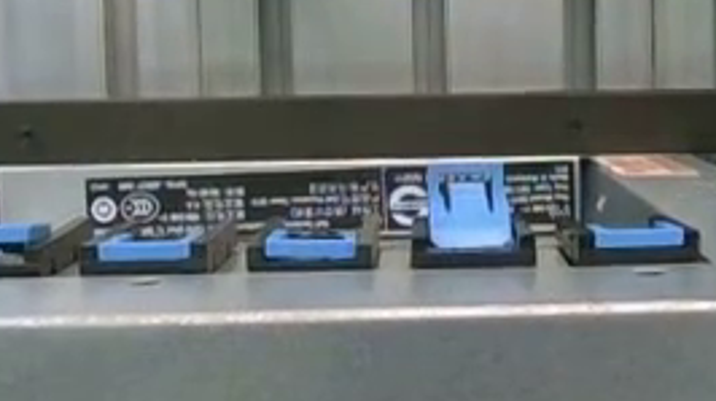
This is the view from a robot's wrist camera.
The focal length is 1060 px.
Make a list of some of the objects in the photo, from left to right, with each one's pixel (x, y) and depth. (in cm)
- blue plastic latch: [119, 248], 13.1 cm
- blue plastic latch: [469, 208], 14.6 cm
- blue plastic latch: [660, 235], 13.3 cm

